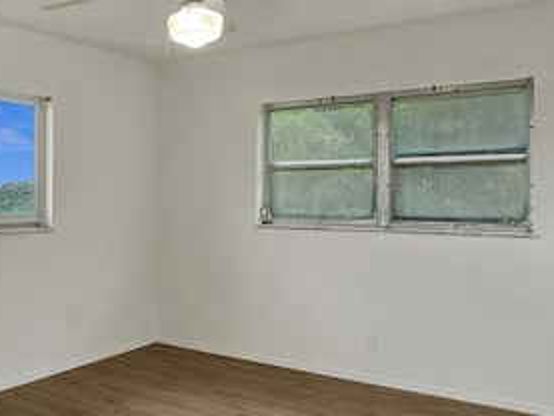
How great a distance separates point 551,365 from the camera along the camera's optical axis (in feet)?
13.5

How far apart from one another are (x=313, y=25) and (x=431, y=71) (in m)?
0.84

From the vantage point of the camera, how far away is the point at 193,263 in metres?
5.25

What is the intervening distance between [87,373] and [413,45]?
10.8 ft

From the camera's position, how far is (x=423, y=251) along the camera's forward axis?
4.43m

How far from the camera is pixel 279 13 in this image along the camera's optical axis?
394 centimetres

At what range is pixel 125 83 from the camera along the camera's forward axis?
4.96 meters

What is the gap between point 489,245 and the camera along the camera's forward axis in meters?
4.25

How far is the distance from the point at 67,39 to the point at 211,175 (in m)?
1.64

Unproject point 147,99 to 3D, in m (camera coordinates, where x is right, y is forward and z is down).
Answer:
(-1.15, 5.23, -0.96)

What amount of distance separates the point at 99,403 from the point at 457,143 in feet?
9.54

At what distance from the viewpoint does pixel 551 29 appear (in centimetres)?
406

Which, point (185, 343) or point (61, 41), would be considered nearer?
point (61, 41)

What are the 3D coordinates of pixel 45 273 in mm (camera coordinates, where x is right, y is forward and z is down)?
(-1696, 4225, 482)

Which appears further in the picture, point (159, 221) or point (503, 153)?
point (159, 221)

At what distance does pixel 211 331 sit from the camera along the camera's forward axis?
17.0 ft

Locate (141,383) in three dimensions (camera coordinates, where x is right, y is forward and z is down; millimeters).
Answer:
(-976, 4259, 1245)

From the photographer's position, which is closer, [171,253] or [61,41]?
[61,41]

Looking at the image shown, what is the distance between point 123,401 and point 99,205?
5.24 feet

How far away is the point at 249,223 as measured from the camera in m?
5.02

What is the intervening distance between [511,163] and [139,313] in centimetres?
307
